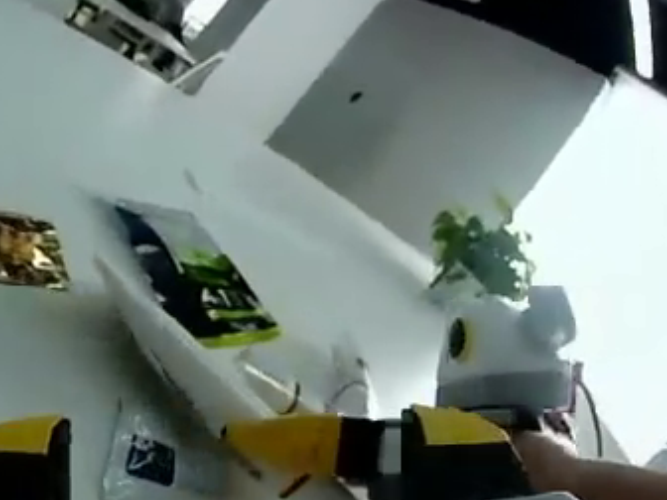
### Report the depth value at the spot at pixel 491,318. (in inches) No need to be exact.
9 inches

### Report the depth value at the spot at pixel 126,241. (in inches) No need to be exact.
11 inches

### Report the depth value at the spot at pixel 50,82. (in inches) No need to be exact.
16 inches

